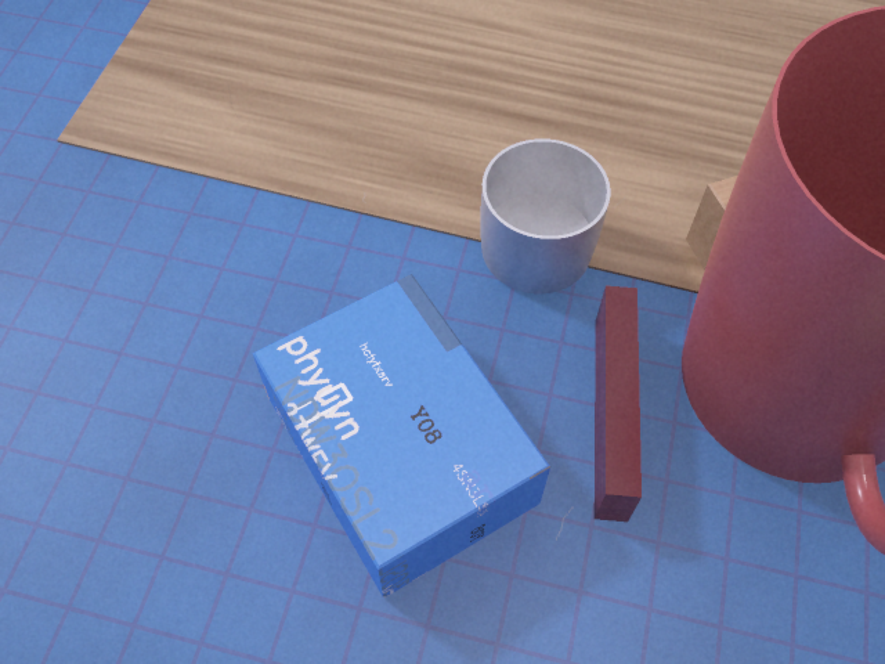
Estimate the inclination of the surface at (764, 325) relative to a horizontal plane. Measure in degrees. 88
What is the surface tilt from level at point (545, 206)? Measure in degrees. 0
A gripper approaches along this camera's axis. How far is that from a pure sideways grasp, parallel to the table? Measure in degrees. 59
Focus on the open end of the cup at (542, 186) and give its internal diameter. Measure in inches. 2
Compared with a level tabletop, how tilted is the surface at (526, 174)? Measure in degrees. 88
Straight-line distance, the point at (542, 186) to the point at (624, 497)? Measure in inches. 5
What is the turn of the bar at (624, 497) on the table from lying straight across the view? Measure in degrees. 85
